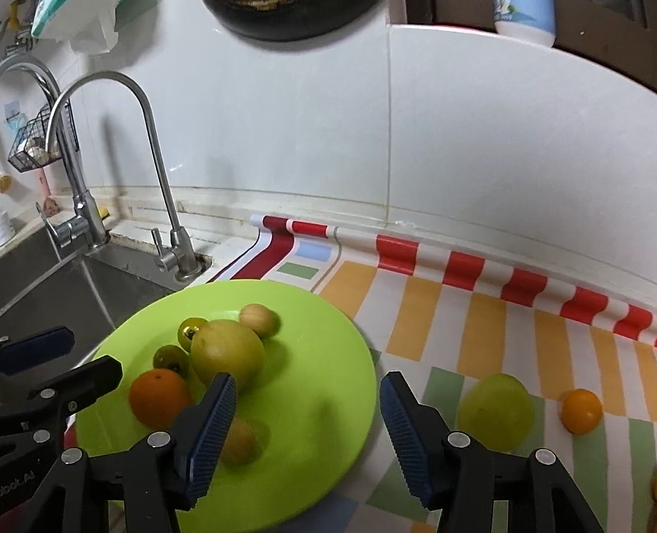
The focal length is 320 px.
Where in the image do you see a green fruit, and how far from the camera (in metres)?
[496,412], 0.144 metres

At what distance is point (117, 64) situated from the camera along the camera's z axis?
34.9 centimetres

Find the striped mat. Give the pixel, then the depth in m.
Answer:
(457, 310), 0.273 m

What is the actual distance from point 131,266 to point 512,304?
0.49m

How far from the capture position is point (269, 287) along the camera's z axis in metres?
0.28

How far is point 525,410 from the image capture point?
0.460 ft

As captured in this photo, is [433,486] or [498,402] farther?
[498,402]

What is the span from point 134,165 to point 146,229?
0.400ft

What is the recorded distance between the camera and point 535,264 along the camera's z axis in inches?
10.29

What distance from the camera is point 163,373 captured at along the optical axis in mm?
172

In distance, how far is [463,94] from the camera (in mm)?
228

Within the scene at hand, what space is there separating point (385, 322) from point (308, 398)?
0.335 feet

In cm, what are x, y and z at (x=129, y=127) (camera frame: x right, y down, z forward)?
(-32.5, -24.2, 41.4)

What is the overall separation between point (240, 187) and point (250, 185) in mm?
18

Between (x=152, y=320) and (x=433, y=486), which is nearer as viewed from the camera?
(x=433, y=486)

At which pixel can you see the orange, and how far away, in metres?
(159, 397), 0.158 metres

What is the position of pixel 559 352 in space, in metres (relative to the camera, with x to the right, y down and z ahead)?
(0.208, 0.071, 0.219)

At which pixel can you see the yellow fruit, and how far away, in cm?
[227,356], 18.4 cm

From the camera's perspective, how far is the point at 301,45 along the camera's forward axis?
25.8 cm

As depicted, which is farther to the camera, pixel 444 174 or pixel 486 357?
pixel 444 174

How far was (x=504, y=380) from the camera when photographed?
15.5 cm
